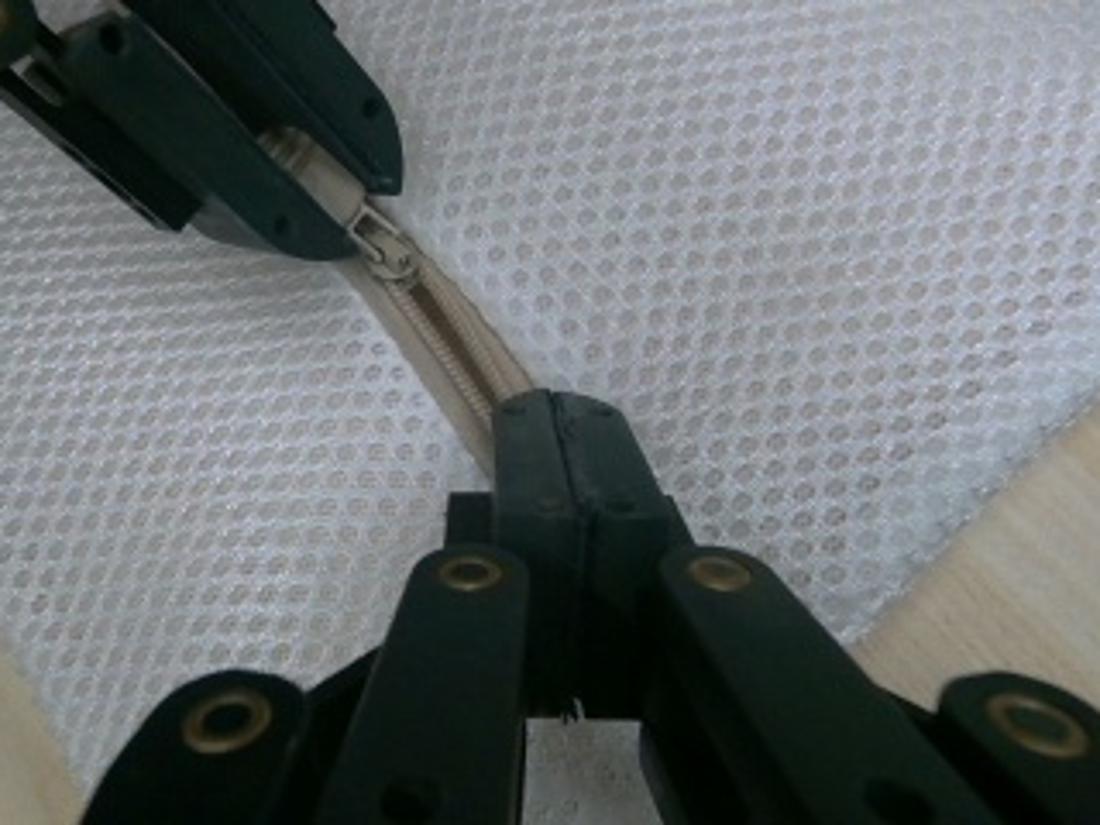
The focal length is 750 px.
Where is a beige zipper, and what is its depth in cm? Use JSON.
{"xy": [448, 345], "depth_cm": 12.0}
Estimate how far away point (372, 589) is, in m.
0.110
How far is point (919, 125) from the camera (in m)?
0.119
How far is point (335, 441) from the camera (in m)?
0.119
